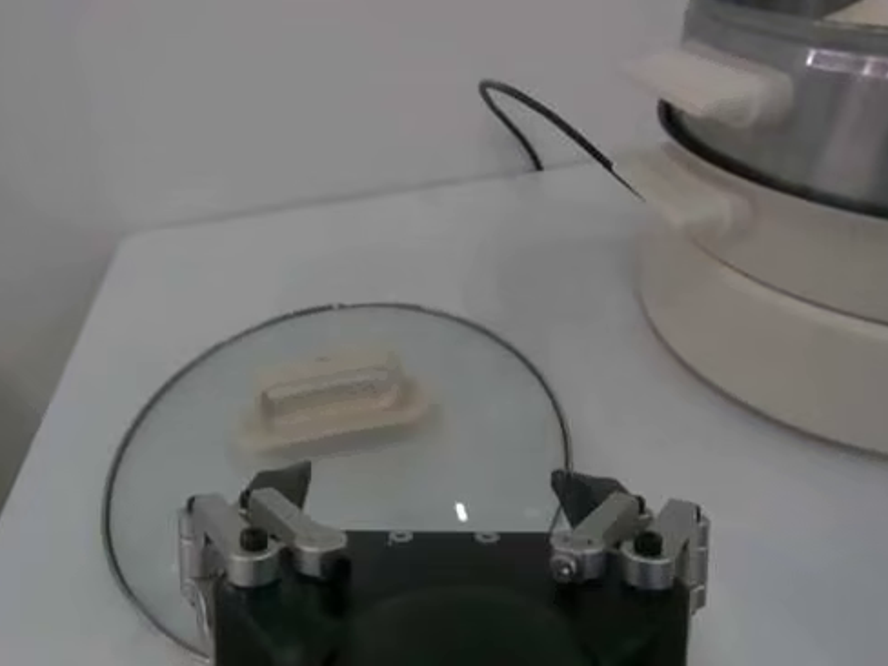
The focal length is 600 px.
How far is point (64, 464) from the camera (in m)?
0.381
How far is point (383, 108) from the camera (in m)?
0.593
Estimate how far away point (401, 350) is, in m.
0.431
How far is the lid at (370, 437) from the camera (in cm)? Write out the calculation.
Actual span ~ 28.1 cm
Opposite edges: (104, 528), (543, 379)
Span in the image = sqrt((543 - 104)**2 + (528 - 379)**2) = 464 px
Distance from the camera = focal length * actual span / span in the image = 600 * 28.1 / 464 = 36.3 cm
